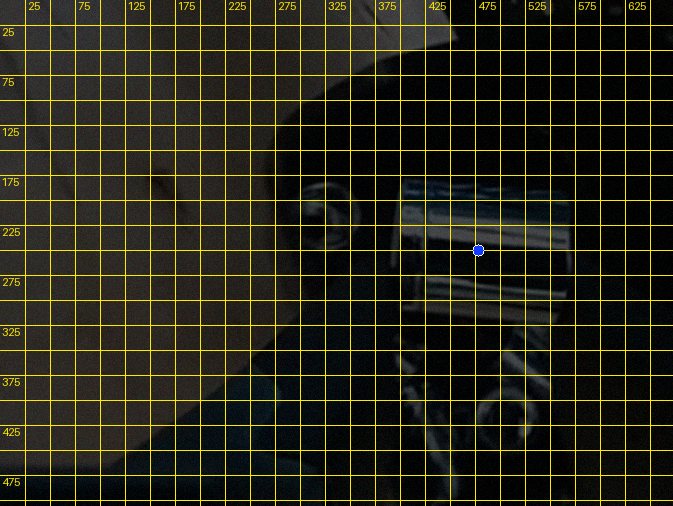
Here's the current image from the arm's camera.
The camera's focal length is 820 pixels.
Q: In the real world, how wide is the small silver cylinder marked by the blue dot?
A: 2.2 centimetres.
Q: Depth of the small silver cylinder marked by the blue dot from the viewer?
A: 10.0 centimetres.
